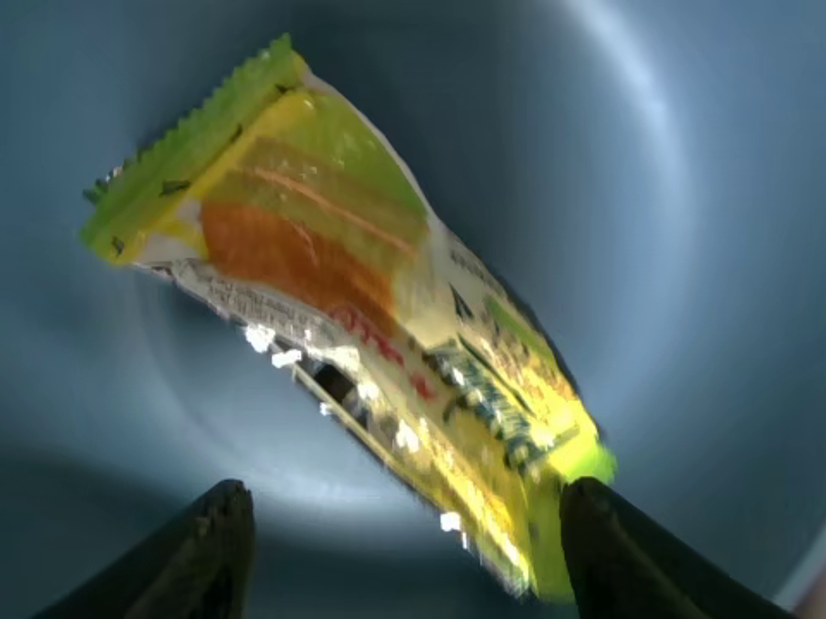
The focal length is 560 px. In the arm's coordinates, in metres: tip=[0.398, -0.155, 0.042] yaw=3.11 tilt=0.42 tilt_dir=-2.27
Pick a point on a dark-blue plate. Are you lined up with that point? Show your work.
Dark-blue plate: pixel (744, 205)
Where the gripper would land: (350, 421)
Error right in the picture ≈ 0.088 m
Error up in the picture ≈ 0.054 m
Picture right, in the arm's axes = (cos(yaw), sin(yaw)) = (cos(3.11), sin(3.11)) = (-1.000, 0.032)
Picture up, in the arm's axes = (-sin(yaw), cos(yaw)) = (-0.032, -1.000)
Move = error right × picture right + error up × picture up = 0.088 × (-1.000, 0.032) + 0.054 × (-0.032, -1.000) = (-0.090, -0.051) m
Target = tip + move = (0.398, -0.155) + (-0.090, -0.051) = (0.308, -0.206) m
Distance to move = √((-0.090)² + (-0.051)²) = 0.103 m
Lined up (within 0.02 m)? 0.103 ≥ 0.02, so no
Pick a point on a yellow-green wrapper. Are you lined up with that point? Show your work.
Yellow-green wrapper: pixel (363, 327)
Where the gripper would land: (350, 421)
Error right in the picture ≈ -0.002 m
Error up in the picture ≈ 0.028 m
Picture right, in the arm's axes = (cos(yaw), sin(yaw)) = (cos(3.11), sin(3.11)) = (-1.000, 0.032)
Picture up, in the arm's axes = (-sin(yaw), cos(yaw)) = (-0.032, -1.000)
Move = error right × picture right + error up × picture up = -0.002 × (-1.000, 0.032) + 0.028 × (-0.032, -1.000) = (0.001, -0.028) m
Target = tip + move = (0.398, -0.155) + (0.001, -0.028) = (0.399, -0.183) m
Distance to move = √(0.001² + (-0.028)²) = 0.028 m
Lined up (within 0.02 m)? 0.028 ≥ 0.02, so no
